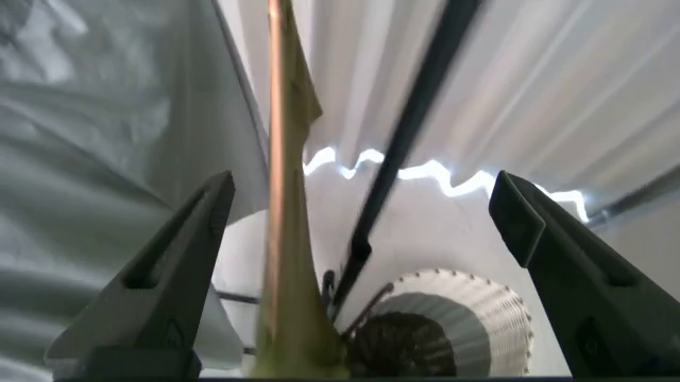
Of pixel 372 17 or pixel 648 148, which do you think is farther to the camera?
pixel 648 148

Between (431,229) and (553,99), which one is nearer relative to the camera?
(553,99)

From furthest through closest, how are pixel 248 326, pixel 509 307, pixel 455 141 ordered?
pixel 455 141, pixel 248 326, pixel 509 307

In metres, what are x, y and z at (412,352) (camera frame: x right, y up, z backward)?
(0.234, -0.511, -1.074)

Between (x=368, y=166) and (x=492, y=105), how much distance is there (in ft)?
1.660

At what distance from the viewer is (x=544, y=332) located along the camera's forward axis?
3.818 ft

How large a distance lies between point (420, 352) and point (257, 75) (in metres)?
0.995

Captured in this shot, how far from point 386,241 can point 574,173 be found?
79.1cm

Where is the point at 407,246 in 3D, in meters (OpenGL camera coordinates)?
(0.261, -0.212, -1.298)

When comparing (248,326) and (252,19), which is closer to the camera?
(252,19)

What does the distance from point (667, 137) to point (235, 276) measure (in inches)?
57.32

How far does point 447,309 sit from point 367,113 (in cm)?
64.7

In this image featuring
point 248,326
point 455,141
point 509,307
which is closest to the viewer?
point 509,307

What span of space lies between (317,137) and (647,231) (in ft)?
3.644

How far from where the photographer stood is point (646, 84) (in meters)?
0.966

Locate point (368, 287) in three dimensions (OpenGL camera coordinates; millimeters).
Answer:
(103, -333, -1185)

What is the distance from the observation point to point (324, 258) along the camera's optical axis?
119.1cm

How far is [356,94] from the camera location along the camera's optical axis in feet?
3.496

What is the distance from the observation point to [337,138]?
4.116ft

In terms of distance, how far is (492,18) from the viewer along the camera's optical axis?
0.877 meters

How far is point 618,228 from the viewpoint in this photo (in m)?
1.145

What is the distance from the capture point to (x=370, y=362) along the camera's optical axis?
1.073 meters

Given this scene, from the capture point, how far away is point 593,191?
4.563 ft
